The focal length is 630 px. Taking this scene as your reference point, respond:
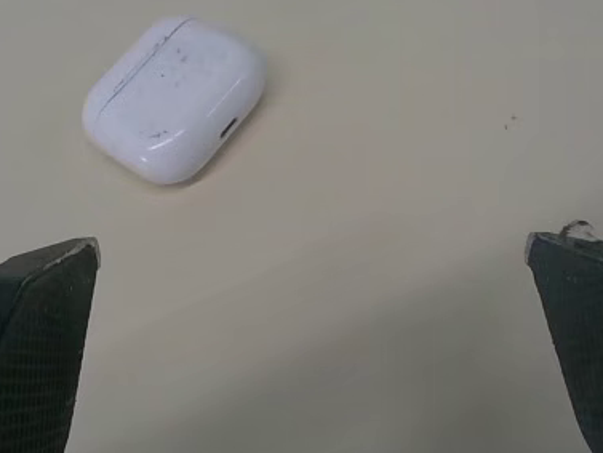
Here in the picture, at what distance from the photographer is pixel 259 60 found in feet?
0.550

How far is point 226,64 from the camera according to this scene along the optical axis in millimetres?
166

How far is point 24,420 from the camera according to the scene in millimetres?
69

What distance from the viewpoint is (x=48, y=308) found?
7.7 centimetres

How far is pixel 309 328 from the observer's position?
136 millimetres

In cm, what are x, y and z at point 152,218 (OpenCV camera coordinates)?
(-4.0, -0.2, 16.6)

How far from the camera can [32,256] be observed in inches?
3.42

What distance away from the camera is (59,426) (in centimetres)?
8.2

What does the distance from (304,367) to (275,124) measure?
7.3cm

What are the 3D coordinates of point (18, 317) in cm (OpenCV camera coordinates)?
(-3.1, 1.0, 6.8)

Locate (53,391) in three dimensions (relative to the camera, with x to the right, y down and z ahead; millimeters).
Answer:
(-32, 21, 78)

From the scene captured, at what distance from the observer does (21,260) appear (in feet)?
0.275

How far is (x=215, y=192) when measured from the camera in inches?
6.57
